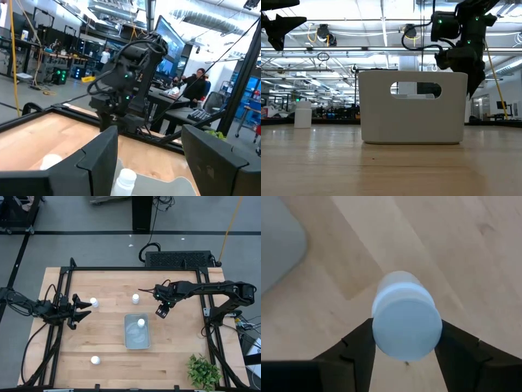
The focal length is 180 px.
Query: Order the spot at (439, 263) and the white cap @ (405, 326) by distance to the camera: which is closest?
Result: white cap @ (405, 326)
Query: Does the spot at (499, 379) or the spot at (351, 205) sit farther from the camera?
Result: spot at (351, 205)
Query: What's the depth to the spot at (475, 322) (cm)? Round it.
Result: 18
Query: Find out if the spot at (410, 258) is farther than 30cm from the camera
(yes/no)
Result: no
